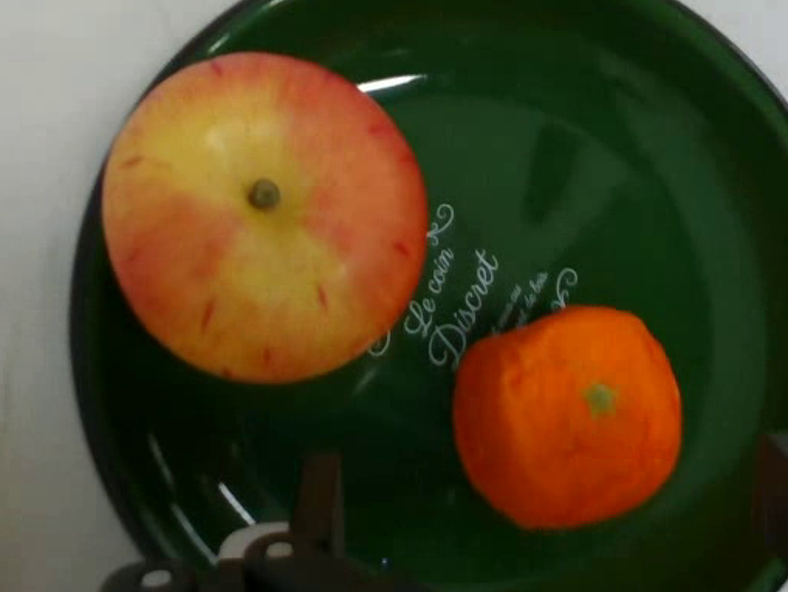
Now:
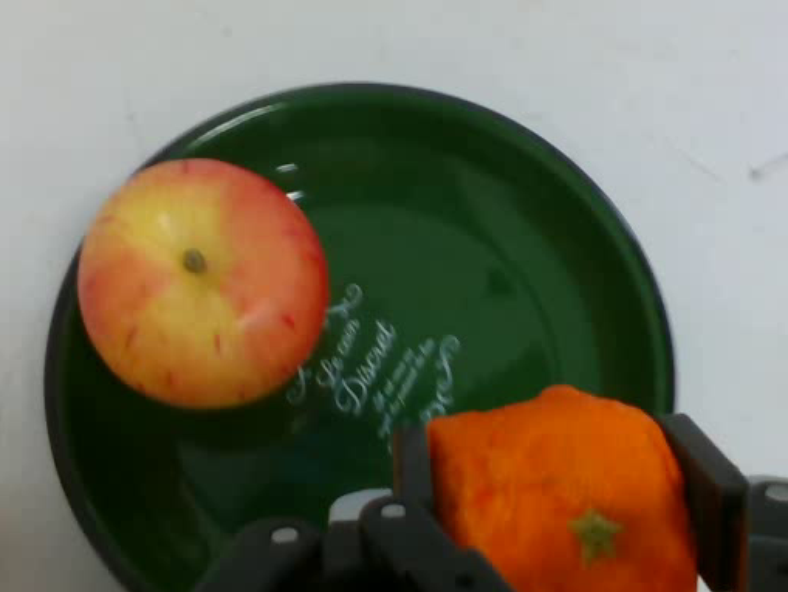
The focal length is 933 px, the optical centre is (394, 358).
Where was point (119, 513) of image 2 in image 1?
[168, 506]
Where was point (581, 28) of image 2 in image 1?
out of view
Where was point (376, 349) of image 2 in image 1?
[477, 287]
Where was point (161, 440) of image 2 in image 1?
[213, 407]
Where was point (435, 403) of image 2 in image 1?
hidden
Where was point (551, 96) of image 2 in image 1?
out of view
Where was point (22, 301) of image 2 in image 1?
[29, 230]
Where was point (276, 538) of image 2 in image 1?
on the gripper
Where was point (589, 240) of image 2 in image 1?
[755, 142]
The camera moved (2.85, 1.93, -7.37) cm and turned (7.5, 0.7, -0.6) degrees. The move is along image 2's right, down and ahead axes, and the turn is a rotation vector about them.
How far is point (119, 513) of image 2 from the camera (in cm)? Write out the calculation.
Match in image 1: (168, 506)
Lens distortion: small
With the camera's turn undone = (168, 506) rotated by (-7.5, -0.7, 0.6) degrees = (147, 633)
Disparity in y = 633 - 513 = 120 px
Pixels from centre = 633 - 358 = 275 px
Depth = (focal length * move down - pixels from centre * move ahead) / disparity = (933 * 1.93 - 275 * (-7.37)) / 120 = (1800.69 - (-2026.75)) / 120 = 3827.44 / 120 = 31.9 cm
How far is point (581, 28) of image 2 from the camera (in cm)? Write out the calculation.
Match in image 1: out of view, so can't triangulate
Depth ~ 40.8 cm
